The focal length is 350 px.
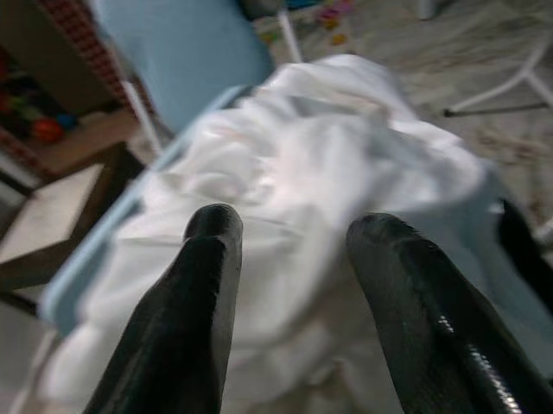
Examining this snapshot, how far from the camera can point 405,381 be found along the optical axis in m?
0.068

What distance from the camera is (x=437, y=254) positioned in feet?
0.232

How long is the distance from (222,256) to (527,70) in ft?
4.320

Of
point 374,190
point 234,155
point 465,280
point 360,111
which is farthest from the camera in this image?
point 360,111

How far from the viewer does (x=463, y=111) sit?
1.121 meters

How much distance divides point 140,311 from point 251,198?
3.78 inches

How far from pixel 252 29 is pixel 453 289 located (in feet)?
2.657

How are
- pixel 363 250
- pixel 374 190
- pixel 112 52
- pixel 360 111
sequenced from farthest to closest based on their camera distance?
pixel 112 52 > pixel 360 111 > pixel 374 190 > pixel 363 250

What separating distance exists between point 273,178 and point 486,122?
1.127 metres

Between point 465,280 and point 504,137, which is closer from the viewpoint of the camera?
point 465,280

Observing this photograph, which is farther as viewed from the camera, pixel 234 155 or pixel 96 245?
pixel 96 245

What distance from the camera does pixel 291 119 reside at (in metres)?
0.188

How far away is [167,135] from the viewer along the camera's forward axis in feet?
3.184

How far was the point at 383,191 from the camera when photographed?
4.63 inches

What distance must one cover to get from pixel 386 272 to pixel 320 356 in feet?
0.159

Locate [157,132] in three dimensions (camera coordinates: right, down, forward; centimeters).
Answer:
(-31.7, -19.5, 91.1)

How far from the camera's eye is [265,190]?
0.152m

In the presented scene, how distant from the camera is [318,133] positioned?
148 millimetres

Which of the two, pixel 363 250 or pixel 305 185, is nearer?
pixel 363 250

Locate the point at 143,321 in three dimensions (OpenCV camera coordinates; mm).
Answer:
(-23, 19, 59)

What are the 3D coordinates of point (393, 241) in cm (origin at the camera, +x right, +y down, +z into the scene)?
(2.5, 0.8, 7.7)

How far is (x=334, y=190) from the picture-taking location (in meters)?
0.117

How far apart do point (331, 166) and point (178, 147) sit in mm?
334
